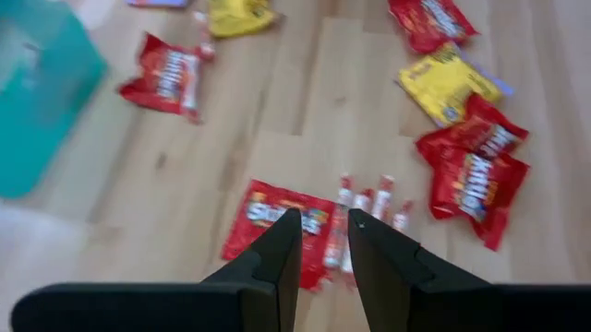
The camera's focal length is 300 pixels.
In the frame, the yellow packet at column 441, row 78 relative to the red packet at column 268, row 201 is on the right.
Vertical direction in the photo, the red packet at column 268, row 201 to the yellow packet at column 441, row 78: up.
